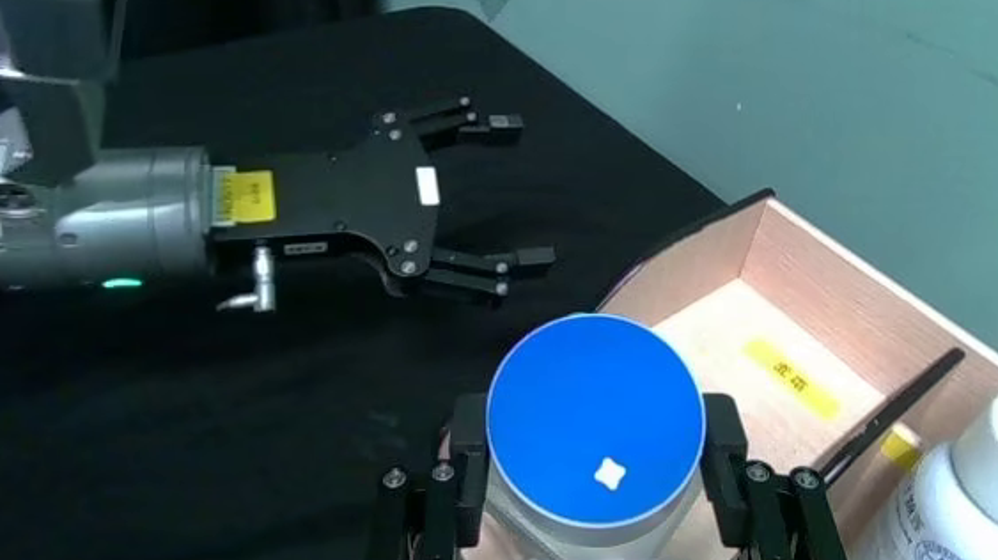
**is the round blue lid at <596, 412> over 6.7 cm wide
Answer yes or no.**
No.

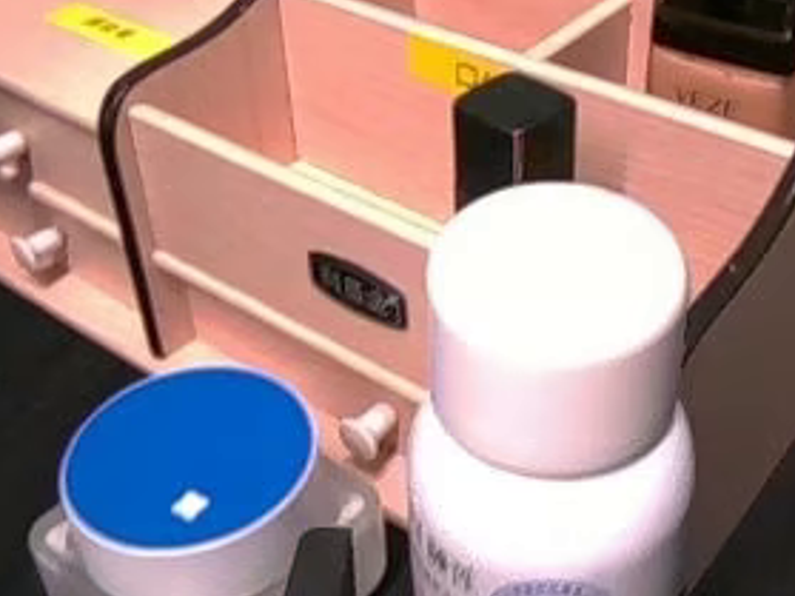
**is the white cap at <557, 280> over 1 cm wide
Answer yes or no.**
Yes.

